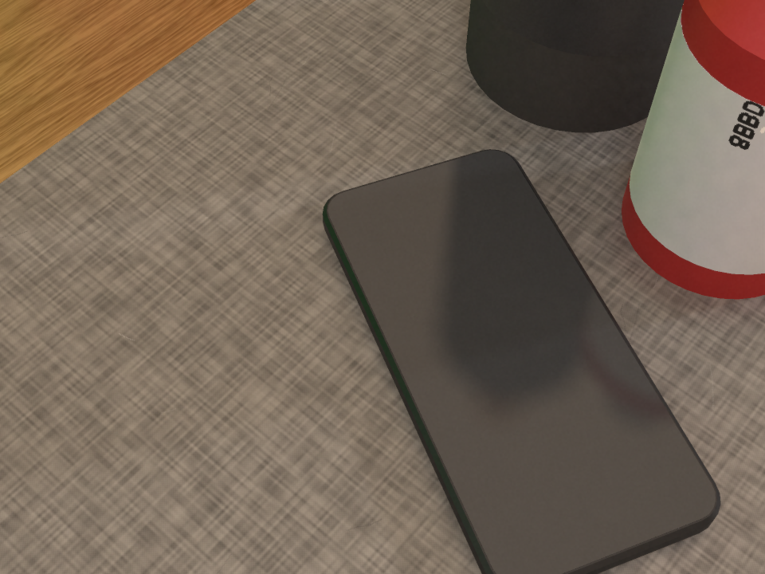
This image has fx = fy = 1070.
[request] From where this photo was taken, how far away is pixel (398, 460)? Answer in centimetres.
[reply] about 34 cm
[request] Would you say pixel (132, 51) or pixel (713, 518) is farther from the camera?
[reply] pixel (132, 51)
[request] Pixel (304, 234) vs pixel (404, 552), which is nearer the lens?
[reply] pixel (404, 552)
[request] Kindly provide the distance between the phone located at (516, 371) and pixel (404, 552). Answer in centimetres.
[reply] about 7 cm
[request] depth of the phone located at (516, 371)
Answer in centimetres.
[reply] about 35 cm
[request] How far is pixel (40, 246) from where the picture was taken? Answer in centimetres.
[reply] about 38 cm
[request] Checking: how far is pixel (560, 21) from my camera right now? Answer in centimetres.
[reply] about 38 cm
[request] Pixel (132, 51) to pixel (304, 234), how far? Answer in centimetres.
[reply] about 129 cm
